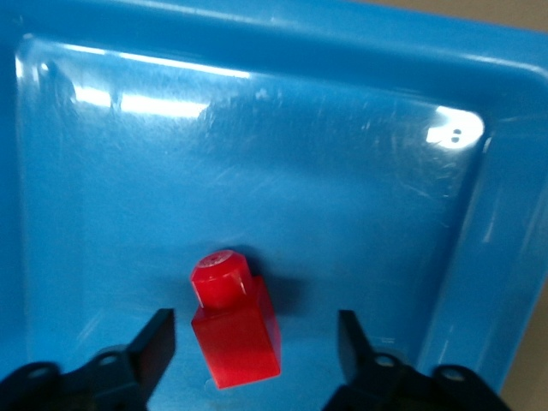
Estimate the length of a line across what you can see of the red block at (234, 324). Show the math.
True span ~ 6.1 cm
Edge pixels: (214, 254), (251, 382)
Apparent span = sqrt((251 - 214)**2 + (382 - 254)**2) = 133 px
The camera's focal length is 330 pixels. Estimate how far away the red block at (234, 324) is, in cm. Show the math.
Distance from the camera = focal length * true span / apparent span = 330 * 6.1 / 133 = 15.1 cm
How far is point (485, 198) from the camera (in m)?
0.154
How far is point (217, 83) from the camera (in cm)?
14.6
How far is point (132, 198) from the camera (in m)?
0.160
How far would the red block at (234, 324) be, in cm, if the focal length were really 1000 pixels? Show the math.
Distance from the camera = focal length * true span / apparent span = 1000 * 6.1 / 133 = 45.9 cm
